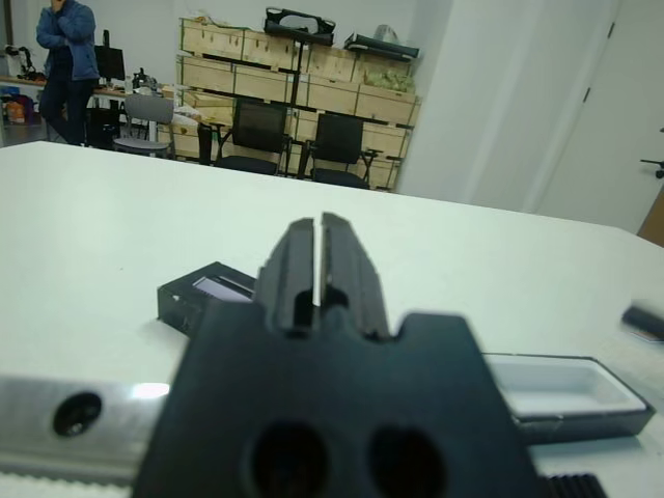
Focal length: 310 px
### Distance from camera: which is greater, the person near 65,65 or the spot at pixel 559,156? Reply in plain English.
The spot at pixel 559,156.

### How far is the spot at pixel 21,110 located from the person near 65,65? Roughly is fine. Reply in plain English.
Approximately 5 ft.

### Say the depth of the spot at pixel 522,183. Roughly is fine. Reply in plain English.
Somewhere near 9 ft.

